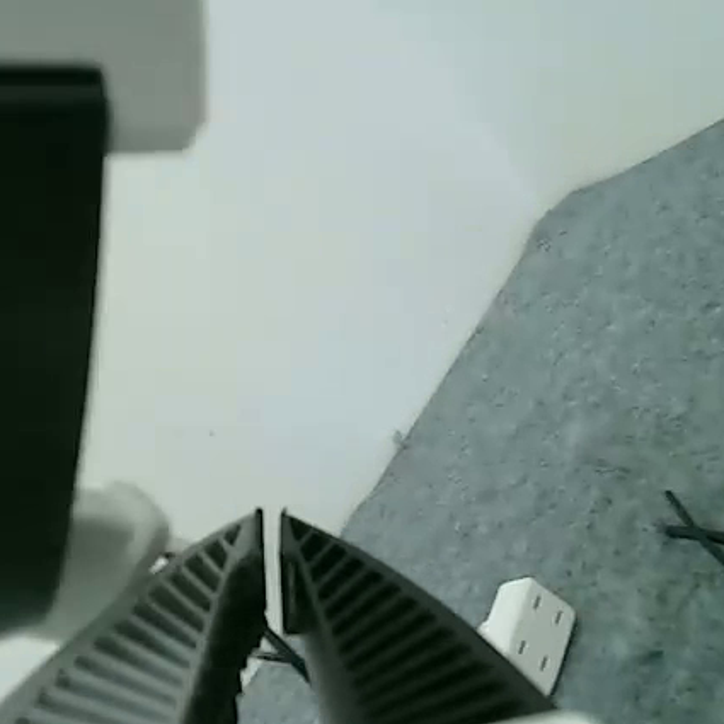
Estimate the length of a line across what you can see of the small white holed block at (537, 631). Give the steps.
True size ≈ 3.9 cm
Endpoints: (496, 593), (564, 657)
Size in pixels = √((564 - 496)² + (657 - 593)²) = 93 px
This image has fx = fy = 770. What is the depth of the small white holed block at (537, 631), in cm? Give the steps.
Depth = focal length · true size / size in pixels = 770 · 3.9 / 93 = 32.3 cm
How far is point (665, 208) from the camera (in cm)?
58.4
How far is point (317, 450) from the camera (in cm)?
59.0
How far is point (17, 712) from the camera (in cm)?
8.2
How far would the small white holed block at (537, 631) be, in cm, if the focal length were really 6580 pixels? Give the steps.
Depth = focal length · true size / size in pixels = 6580 · 3.9 / 93 = 275.9 cm
